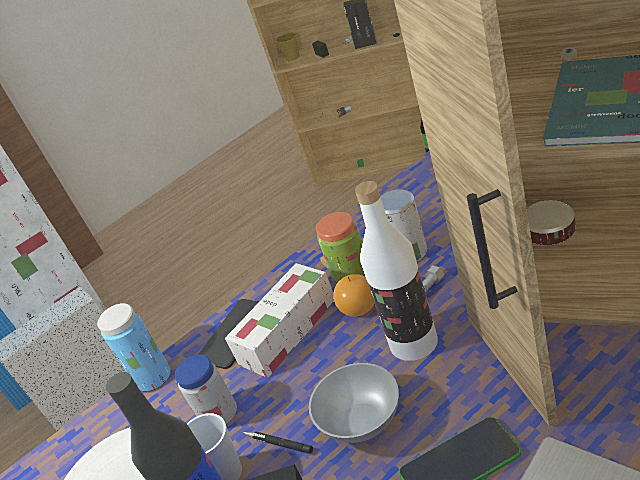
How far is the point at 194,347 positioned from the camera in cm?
129.0

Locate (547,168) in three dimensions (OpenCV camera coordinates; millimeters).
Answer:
(382, -120, 1243)

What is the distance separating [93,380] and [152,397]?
1.488 meters

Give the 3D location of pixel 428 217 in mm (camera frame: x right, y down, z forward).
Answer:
(203, -42, 1382)

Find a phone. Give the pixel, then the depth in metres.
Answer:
(465, 455), 0.962 metres

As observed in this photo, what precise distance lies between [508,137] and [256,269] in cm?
234.4

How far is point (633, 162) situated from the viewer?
3.877 ft

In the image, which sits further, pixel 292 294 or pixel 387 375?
pixel 292 294

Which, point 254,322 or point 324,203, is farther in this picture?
point 324,203

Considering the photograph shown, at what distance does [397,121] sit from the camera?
10.776 ft

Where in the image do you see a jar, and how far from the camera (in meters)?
[340,245], 1.235 meters

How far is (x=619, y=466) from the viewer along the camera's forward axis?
0.886 m

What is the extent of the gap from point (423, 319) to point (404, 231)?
0.207 metres

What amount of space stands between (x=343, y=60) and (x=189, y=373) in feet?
7.431

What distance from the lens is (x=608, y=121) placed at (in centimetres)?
90.5

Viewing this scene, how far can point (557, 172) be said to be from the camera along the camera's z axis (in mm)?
1242

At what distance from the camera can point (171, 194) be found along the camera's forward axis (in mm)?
3665

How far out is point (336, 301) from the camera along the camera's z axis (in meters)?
1.211

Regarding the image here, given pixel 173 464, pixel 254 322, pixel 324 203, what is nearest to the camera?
pixel 173 464
